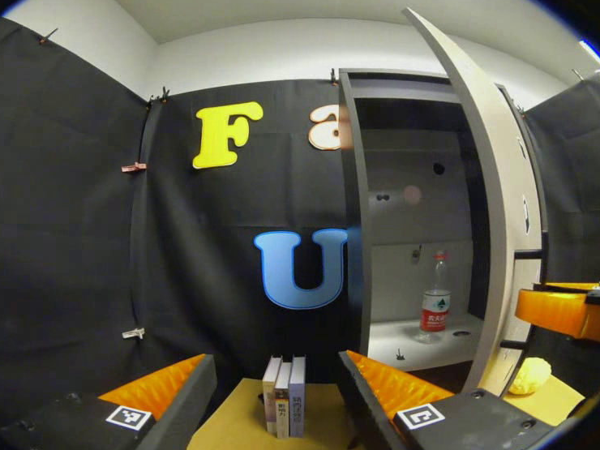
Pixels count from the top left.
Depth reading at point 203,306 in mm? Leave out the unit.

828

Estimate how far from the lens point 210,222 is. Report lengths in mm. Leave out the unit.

869

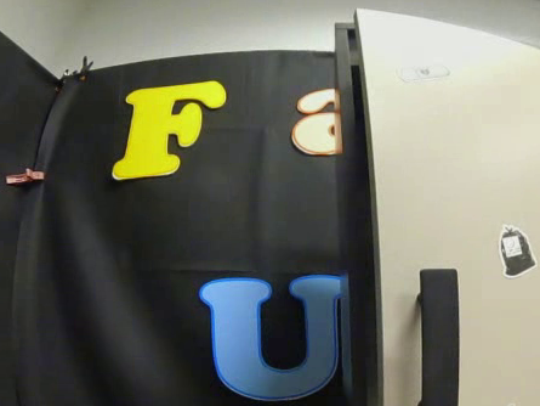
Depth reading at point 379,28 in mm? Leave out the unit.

420

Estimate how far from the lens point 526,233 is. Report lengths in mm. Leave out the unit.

324

